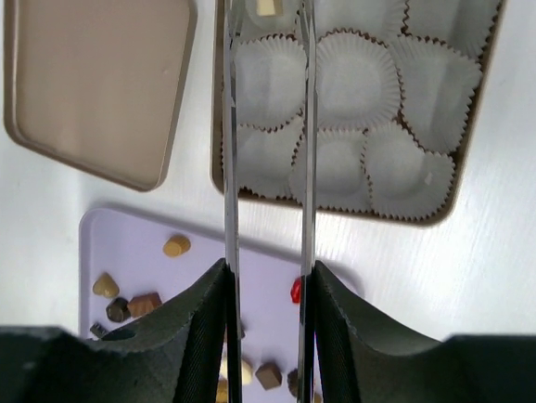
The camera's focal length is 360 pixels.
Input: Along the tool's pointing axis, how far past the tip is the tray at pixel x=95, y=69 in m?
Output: 0.245 meters
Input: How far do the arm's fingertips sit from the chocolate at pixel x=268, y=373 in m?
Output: 0.266 meters
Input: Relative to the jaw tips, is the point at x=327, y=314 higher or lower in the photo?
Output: Lower
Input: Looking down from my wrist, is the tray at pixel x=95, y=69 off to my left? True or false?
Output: True
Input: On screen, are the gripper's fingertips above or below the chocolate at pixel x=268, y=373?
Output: Above
